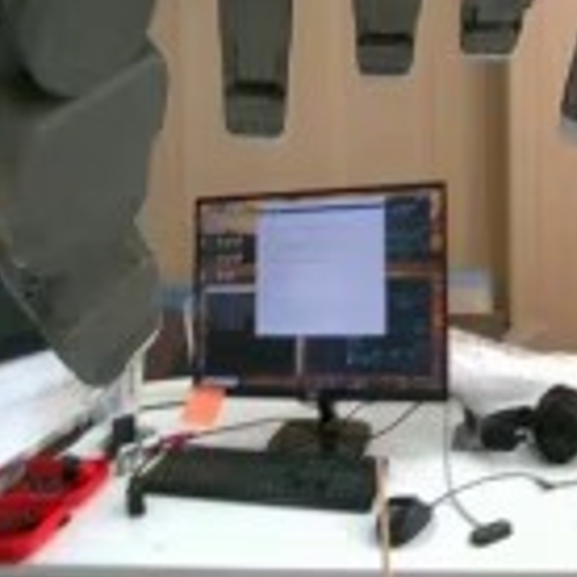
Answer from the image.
Input: The surface at (520, 236) is how far from the monitor located at (319, 298) in centimeters? No need to be exact. Answer in JSON.
Output: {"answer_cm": 164}
Input: Is it the surface at (311, 60) or the keyboard located at (257, 478) that's farther from the camera? Answer in JSON.
Output: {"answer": "surface at (311, 60)"}
Input: How far is the keyboard located at (257, 478) located from the surface at (140, 537) in centimeters? No need to be exact. Answer in JSON.
Output: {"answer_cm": 21}
Input: Estimate the distance between the camera and the monitor located at (319, 298). (in centimeters) No need to be exact. Answer in JSON.
Output: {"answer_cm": 116}
Input: From the camera, how far is the surface at (428, 14) in centimeters? No need to be exact. Answer in JSON.
Output: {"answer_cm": 267}
Input: At what distance from the camera does the surface at (206, 374) appear in centimeters? No need to be exact. Answer in JSON.
Output: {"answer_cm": 124}
Input: Determine whether the surface at (520, 236) or the surface at (140, 537) is closer to the camera. Answer in JSON.
Output: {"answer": "surface at (140, 537)"}
Input: From this vantage point, how far off is the surface at (127, 487) in centimeters? No need to be exact. Answer in JSON.
Output: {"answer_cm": 100}
